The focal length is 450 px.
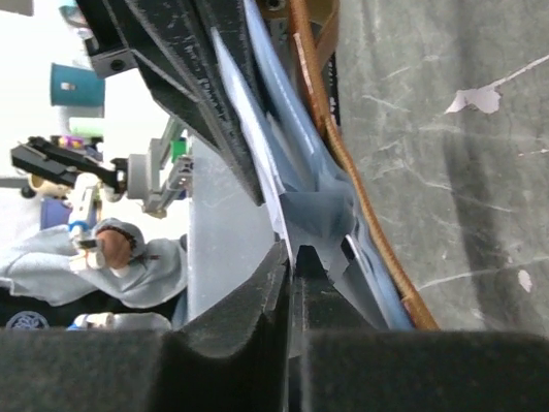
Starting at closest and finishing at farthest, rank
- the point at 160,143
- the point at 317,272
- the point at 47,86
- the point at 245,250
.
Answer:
the point at 317,272 → the point at 245,250 → the point at 160,143 → the point at 47,86

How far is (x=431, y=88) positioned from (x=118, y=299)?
1096 mm

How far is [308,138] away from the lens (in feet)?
0.416

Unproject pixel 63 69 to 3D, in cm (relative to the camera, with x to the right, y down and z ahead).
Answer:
(-115.8, -75.2, 254.9)

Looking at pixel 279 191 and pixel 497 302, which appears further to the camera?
pixel 497 302

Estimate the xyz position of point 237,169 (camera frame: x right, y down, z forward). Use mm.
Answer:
(-12, -12, 156)

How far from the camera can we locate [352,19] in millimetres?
304

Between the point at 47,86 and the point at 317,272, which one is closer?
the point at 317,272

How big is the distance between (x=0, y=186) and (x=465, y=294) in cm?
278.2

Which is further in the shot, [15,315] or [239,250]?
[15,315]

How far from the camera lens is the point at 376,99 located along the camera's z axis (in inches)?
10.79

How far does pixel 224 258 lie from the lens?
23.31 inches

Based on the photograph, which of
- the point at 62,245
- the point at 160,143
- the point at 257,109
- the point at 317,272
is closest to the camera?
the point at 317,272

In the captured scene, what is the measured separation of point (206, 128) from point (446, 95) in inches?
4.73

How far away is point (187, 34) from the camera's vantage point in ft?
0.466

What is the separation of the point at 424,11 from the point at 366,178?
0.102 meters

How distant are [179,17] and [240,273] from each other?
1.316 ft

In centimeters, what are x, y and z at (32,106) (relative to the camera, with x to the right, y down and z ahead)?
(-134.4, -55.4, 259.5)

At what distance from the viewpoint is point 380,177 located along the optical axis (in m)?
0.269

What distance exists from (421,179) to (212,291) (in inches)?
18.24

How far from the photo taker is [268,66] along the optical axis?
13.8 cm

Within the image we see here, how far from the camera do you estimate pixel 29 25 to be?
2.677m

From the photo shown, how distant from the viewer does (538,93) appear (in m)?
0.167
